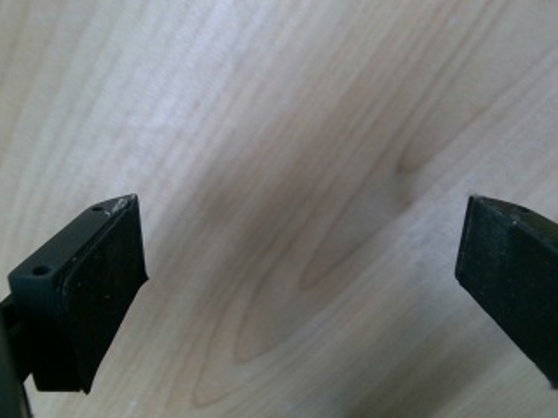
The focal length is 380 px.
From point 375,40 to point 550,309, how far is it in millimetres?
78

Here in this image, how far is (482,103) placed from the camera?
0.365 feet

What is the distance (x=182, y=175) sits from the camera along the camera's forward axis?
0.395 feet

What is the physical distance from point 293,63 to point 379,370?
111 millimetres

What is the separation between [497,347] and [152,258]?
125 millimetres

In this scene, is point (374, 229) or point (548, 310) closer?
point (548, 310)

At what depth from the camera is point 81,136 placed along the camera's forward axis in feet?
0.386

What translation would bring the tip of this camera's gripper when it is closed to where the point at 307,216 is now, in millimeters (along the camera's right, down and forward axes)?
(5, -5, 9)

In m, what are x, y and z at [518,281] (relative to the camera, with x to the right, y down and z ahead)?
(0.050, 0.015, 0.081)

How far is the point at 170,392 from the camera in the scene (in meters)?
0.148

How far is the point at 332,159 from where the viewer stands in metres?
0.117

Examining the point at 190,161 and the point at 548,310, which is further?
the point at 190,161

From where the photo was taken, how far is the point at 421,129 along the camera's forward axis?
114mm

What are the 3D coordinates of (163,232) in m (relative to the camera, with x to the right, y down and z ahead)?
(-0.039, 0.008, 0.127)

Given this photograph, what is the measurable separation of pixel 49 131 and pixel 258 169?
0.068 meters

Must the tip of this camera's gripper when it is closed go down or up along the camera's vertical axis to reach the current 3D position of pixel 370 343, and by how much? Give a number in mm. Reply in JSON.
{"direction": "down", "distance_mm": 41}

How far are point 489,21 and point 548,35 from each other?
0.016m

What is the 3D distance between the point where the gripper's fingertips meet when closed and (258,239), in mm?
17

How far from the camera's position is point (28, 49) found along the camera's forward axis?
0.110 meters

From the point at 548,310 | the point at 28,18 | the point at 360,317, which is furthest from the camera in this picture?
the point at 360,317

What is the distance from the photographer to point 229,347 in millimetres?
140

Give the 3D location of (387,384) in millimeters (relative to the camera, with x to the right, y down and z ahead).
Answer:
(40, 65, 143)

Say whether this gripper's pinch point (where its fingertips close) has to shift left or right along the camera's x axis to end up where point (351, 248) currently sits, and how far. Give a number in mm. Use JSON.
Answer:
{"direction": "right", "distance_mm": 19}

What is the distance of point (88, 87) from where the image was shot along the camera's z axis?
0.370ft

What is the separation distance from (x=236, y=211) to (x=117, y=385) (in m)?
0.089

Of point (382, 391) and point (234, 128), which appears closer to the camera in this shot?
point (234, 128)

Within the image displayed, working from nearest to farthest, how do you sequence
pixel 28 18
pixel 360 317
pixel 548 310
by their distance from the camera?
pixel 548 310 < pixel 28 18 < pixel 360 317
